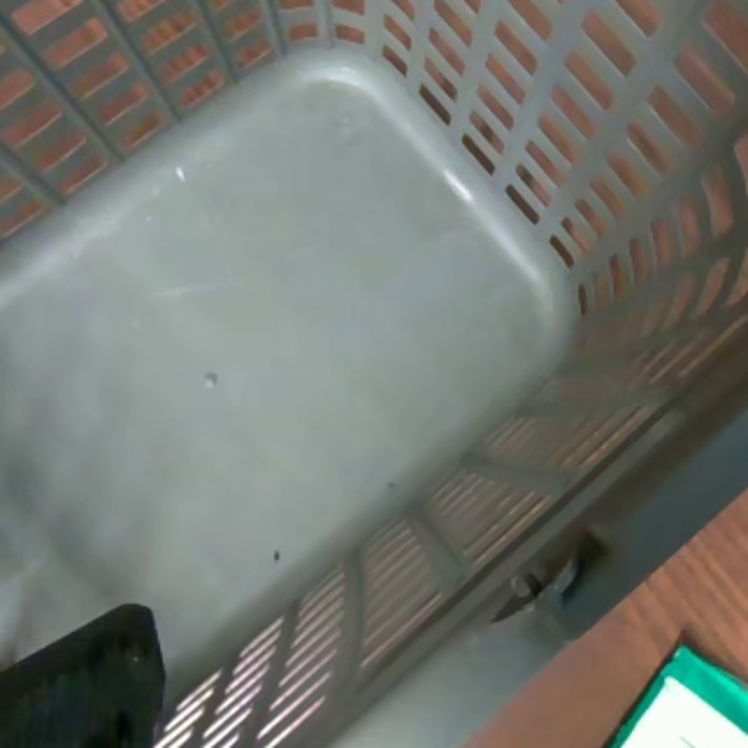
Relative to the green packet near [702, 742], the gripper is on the left.
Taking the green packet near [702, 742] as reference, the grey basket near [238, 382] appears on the left side in the photo.
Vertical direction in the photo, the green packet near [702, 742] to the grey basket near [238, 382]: up.
